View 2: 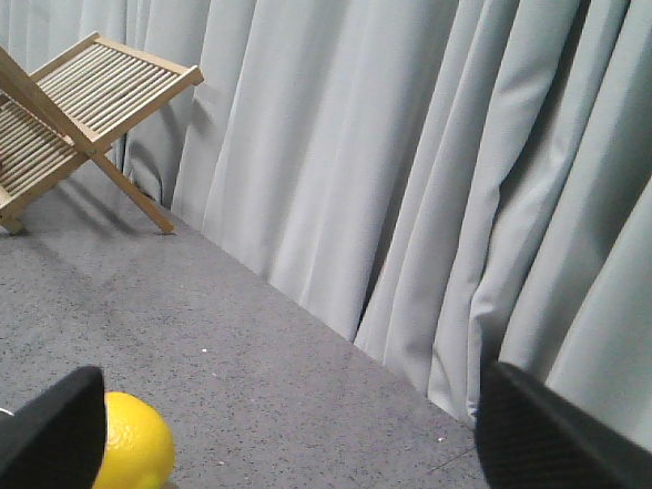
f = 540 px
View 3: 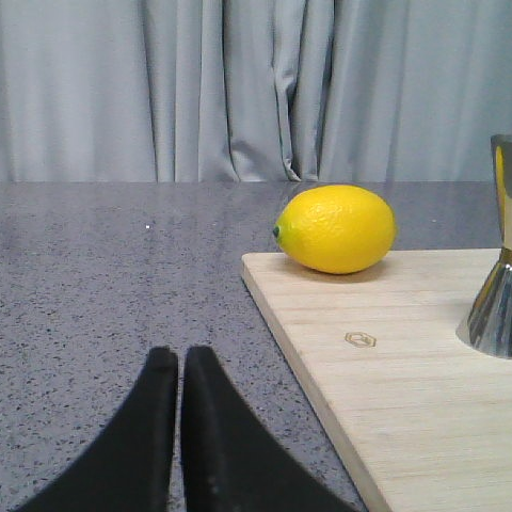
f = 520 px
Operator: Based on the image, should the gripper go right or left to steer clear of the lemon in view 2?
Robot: right
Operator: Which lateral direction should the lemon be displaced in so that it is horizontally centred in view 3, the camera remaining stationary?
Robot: left
